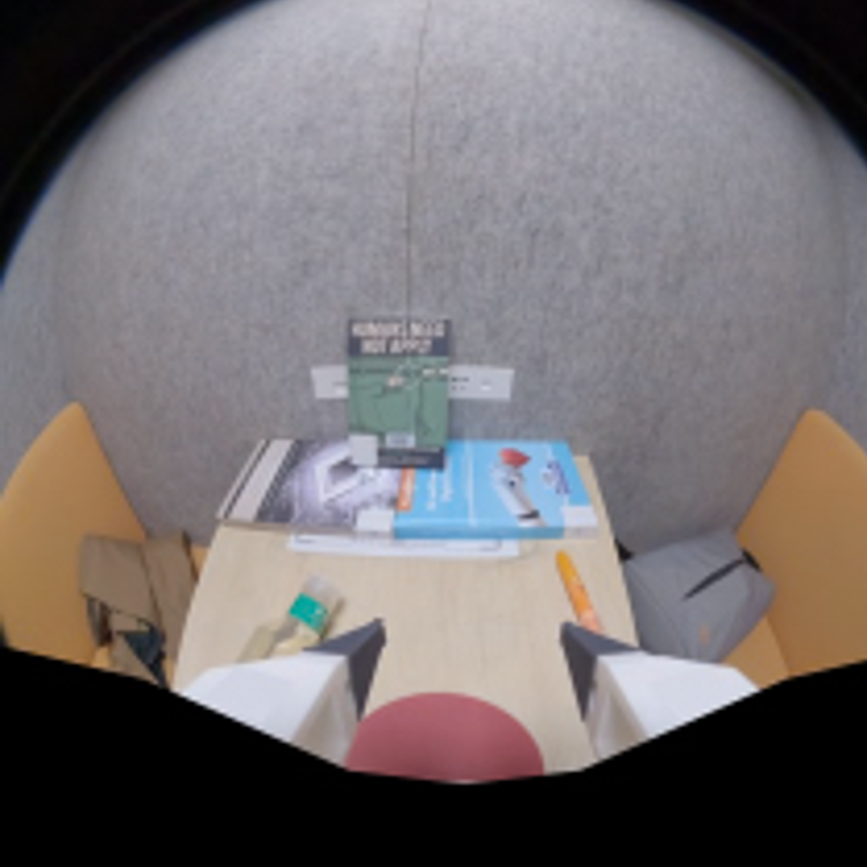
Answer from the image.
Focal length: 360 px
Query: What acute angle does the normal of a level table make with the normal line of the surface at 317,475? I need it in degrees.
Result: 3
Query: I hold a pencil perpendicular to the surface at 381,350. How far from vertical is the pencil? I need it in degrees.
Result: 73
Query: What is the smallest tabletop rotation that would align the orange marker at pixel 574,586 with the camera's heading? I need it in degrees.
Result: 5
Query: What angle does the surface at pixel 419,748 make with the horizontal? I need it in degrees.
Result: 1
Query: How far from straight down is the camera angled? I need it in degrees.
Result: 57
